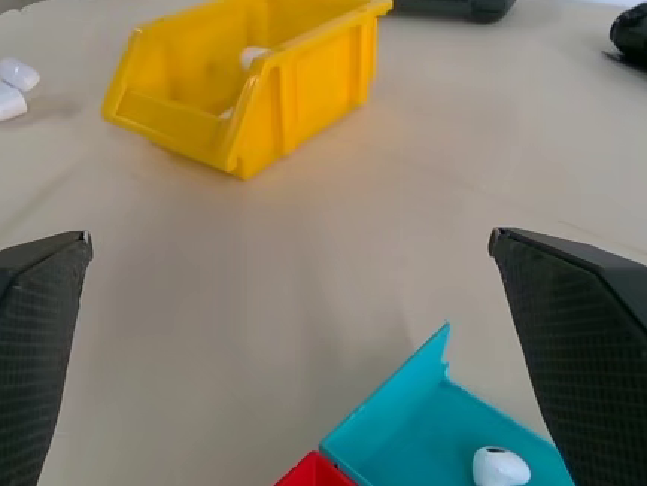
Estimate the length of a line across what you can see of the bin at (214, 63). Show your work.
Physical size ≈ 17.8 cm
Opposite edges: (130, 42), (364, 101)
Size in the image = √((364 - 130)² + (101 - 42)²) = 241 px
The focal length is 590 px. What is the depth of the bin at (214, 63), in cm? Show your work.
Depth = focal length × physical size / size in the image = 590 × 17.8 / 241 = 43.6 cm
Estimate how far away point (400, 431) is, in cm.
21.7
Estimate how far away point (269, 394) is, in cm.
24.2
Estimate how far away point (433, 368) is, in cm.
22.4
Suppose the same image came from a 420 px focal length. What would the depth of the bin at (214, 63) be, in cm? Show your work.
Depth = focal length × physical size / size in the image = 420 × 17.8 / 241 = 31.0 cm
